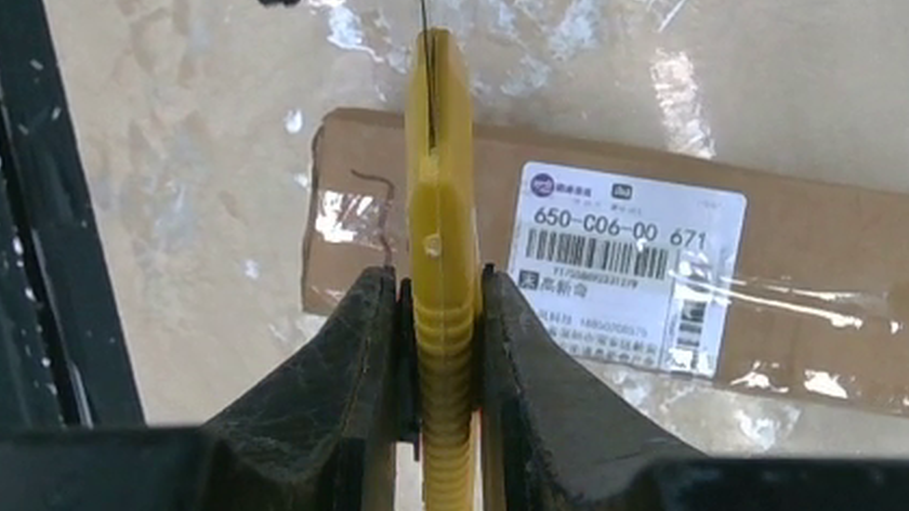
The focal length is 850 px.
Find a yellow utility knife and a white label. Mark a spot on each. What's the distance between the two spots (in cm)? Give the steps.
Yellow utility knife: at (442, 243), depth: about 10.1 cm
White label: at (620, 260), depth: about 29.2 cm
Offset across the image: about 6.2 cm
Depth offset = 29.2 - 10.1 = 19.1 cm
Distance = sqrt(offset across the image^2 + depth offset^2) = sqrt(6.2^2 + 19.1^2) = 20.1 cm
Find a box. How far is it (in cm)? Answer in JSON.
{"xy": [836, 293], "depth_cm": 28.1}
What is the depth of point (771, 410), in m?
0.35
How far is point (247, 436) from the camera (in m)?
0.08
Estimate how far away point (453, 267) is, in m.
0.10
